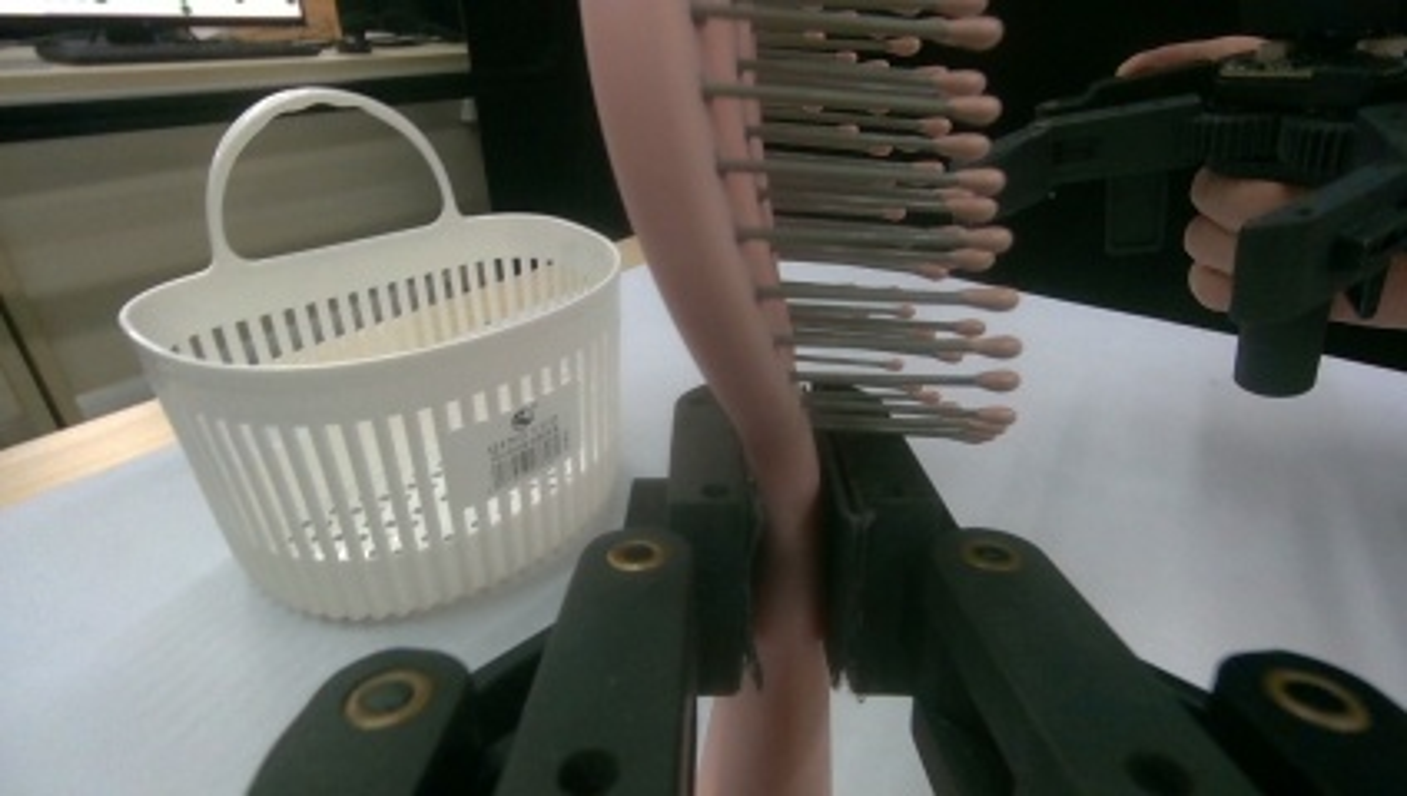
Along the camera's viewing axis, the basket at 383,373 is 19 centimeters out.
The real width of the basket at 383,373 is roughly 17 centimeters.
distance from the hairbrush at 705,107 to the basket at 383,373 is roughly 16 centimeters
